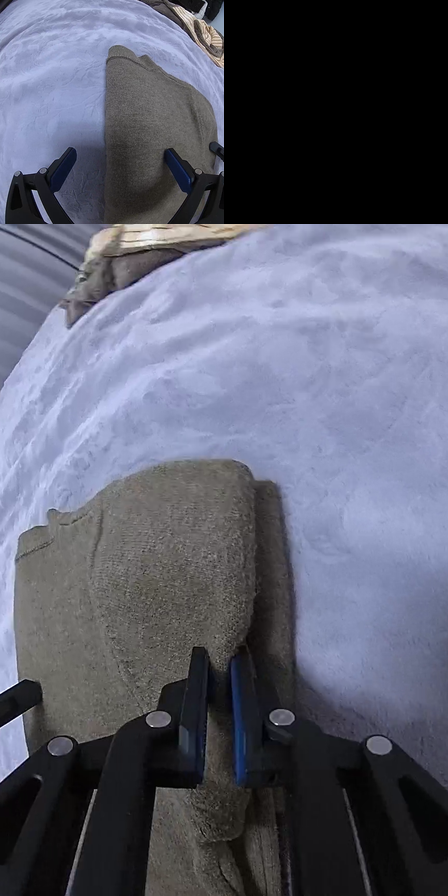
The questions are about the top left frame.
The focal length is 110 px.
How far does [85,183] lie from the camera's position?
0.388 ft

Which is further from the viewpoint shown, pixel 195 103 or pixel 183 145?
pixel 195 103

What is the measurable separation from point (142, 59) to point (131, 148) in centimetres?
14.9

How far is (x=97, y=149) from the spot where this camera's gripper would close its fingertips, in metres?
0.031

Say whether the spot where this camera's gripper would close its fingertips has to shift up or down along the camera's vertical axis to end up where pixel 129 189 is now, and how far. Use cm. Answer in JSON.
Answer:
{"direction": "down", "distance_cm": 4.5}

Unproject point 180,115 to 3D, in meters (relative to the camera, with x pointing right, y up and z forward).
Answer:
(0.113, -0.004, 0.150)

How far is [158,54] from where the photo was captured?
7.04 inches

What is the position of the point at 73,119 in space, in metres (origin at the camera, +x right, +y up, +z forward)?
(-0.053, -0.010, 0.139)

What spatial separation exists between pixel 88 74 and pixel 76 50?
54 mm

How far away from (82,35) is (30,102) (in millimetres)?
154

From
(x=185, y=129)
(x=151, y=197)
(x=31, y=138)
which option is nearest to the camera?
(x=151, y=197)

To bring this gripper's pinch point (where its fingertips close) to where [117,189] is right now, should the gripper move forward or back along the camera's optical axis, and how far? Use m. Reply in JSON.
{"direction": "back", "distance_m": 0.033}

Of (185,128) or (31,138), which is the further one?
(185,128)

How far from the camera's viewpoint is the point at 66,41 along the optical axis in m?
0.157

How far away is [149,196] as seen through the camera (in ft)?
0.309

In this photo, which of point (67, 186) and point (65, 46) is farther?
point (65, 46)

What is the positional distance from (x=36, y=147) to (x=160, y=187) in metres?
0.176

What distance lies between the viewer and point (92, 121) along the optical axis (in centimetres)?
14.3

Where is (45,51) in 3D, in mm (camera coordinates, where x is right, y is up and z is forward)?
(-124, 113, 146)

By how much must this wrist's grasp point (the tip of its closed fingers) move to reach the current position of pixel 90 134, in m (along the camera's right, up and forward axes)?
(-0.039, 0.012, 0.010)

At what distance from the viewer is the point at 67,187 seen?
4.41 inches

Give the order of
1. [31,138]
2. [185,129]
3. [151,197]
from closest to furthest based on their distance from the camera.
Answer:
1. [151,197]
2. [31,138]
3. [185,129]

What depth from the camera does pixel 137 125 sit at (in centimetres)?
11.7

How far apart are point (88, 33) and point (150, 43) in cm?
12.9

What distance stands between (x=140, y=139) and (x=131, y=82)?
0.240 feet

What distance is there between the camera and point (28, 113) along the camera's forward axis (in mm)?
127

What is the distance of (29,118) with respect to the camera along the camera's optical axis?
0.126 metres
